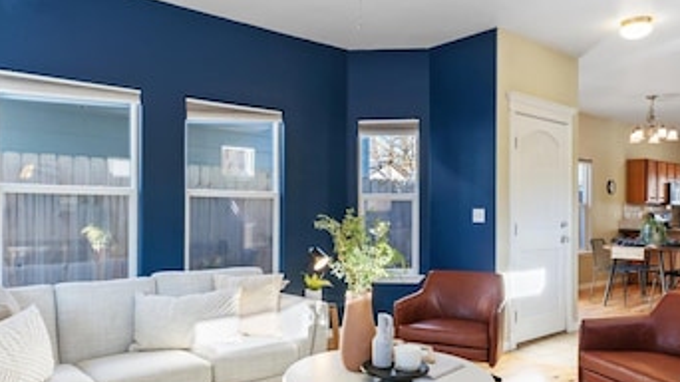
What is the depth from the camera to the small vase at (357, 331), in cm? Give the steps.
Edge pixels: (360, 293), (355, 372)
Real size parallel to the image plane ≈ 37.0 cm
Size in pixels = √((360 − 355)² + (372 − 293)²) = 79 px
Focal length ≈ 520 px
Distance from the camera = focal length × real size ÷ size in pixels = 520 × 37.0 ÷ 79 = 243.5 cm
